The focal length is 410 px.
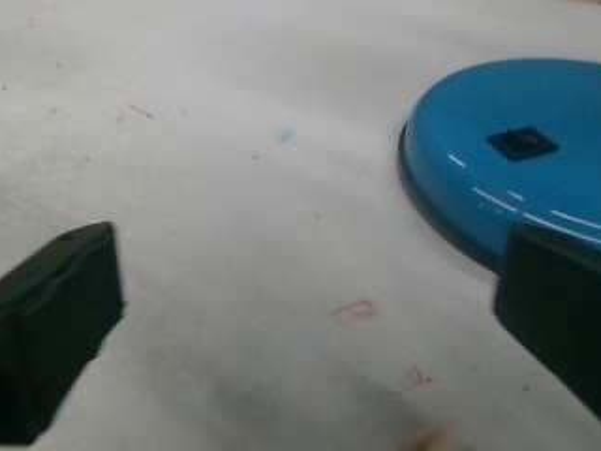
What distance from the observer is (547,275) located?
79 millimetres

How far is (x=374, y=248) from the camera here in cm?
15.9

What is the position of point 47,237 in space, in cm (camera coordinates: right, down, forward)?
(-10.4, 0.5, 16.1)

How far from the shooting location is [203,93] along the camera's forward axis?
0.243m

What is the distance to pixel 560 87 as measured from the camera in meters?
0.193

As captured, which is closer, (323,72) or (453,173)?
(453,173)

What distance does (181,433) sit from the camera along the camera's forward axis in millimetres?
112

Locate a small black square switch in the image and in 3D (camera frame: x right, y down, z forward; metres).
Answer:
(523, 143), at (0.085, -0.031, 0.161)

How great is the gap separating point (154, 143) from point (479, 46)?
0.227 meters

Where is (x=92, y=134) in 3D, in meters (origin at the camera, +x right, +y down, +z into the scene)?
(-0.112, -0.049, 0.212)

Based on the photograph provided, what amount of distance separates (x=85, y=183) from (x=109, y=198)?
19 millimetres

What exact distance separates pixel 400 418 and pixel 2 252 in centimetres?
15.8

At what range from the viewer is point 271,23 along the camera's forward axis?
318 millimetres

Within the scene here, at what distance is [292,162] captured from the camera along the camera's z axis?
19.6 centimetres

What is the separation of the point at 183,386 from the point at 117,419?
0.020 m

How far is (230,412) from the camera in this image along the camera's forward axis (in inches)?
4.56

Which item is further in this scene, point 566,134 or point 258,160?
point 258,160

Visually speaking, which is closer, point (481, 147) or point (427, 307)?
point (427, 307)
